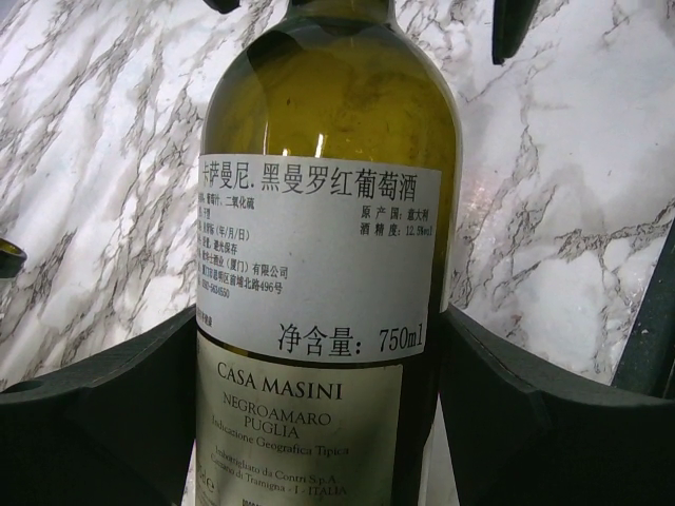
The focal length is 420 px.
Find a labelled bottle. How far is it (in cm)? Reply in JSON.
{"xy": [329, 166], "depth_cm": 8.8}
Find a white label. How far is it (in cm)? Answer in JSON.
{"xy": [317, 245], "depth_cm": 9.1}
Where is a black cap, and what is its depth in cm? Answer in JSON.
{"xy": [13, 257], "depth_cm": 23.2}
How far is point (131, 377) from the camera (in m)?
0.09
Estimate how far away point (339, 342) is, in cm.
9.4
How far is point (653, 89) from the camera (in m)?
0.22
